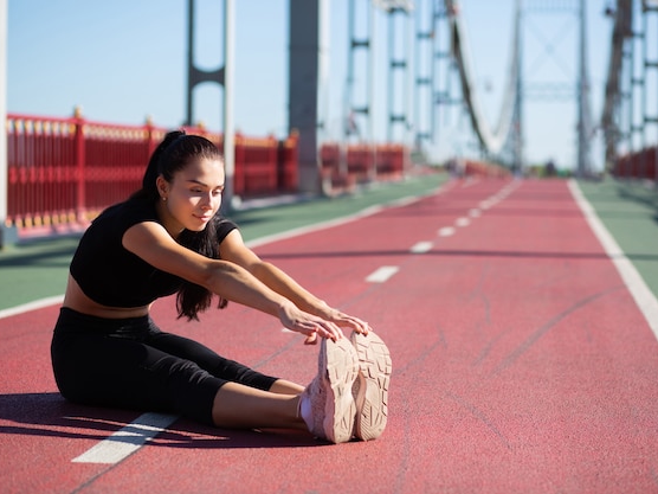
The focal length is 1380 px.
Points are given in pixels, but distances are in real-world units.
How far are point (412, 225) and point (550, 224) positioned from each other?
246 cm

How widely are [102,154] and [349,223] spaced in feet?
14.6

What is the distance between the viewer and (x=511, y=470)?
4.91 meters

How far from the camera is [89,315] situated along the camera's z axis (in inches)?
235

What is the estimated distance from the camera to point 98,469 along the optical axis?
4.80 m

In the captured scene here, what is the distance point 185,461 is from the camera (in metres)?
4.98

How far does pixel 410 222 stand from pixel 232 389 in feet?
62.5

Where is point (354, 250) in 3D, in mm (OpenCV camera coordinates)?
(311, 43, 16842)

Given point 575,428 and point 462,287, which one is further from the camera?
point 462,287

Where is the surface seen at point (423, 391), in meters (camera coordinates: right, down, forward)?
(0.45, 0.70, 6.63)

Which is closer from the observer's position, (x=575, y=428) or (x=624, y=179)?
(x=575, y=428)

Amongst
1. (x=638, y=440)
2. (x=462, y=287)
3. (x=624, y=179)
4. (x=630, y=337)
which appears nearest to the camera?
(x=638, y=440)

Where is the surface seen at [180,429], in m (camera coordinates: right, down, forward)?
(-0.60, 0.74, 5.58)

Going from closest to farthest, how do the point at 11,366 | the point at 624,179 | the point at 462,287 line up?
1. the point at 11,366
2. the point at 462,287
3. the point at 624,179

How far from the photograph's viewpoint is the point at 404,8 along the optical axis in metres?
61.4

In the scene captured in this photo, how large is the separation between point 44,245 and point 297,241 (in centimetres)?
340

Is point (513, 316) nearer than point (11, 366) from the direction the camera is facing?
No

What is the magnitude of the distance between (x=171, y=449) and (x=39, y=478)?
639 mm

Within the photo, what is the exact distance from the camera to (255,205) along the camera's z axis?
31.2 metres

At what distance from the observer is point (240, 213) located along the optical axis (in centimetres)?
2739

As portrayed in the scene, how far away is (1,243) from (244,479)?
12667 mm

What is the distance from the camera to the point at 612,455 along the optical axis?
5214mm

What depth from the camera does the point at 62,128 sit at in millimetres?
20832
